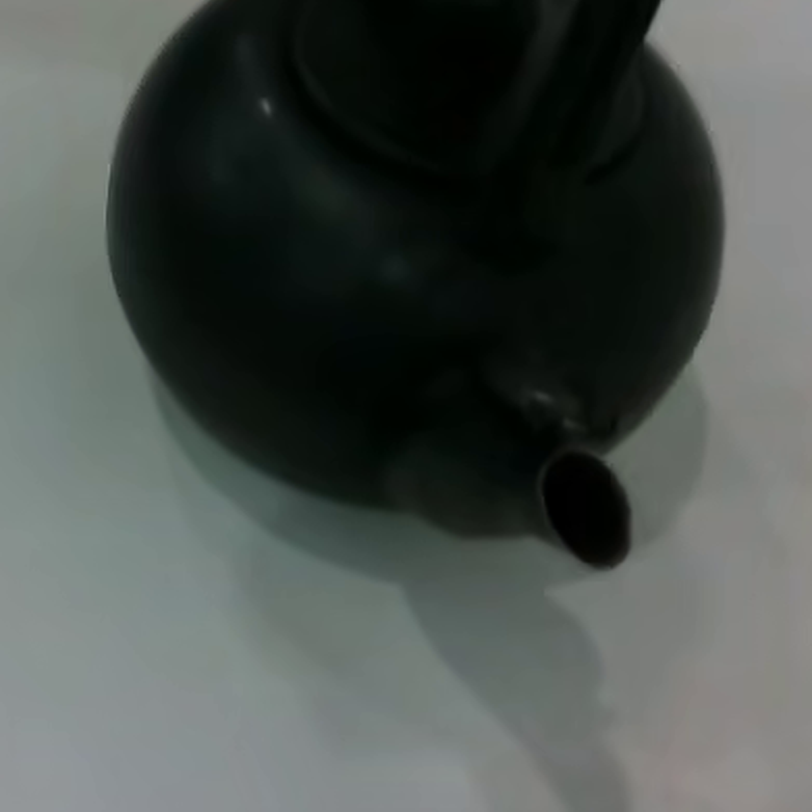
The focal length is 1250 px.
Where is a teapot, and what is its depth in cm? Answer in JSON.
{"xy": [416, 208], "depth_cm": 21.2}
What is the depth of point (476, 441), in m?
0.203
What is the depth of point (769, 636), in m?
0.274
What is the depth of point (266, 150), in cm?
22.3
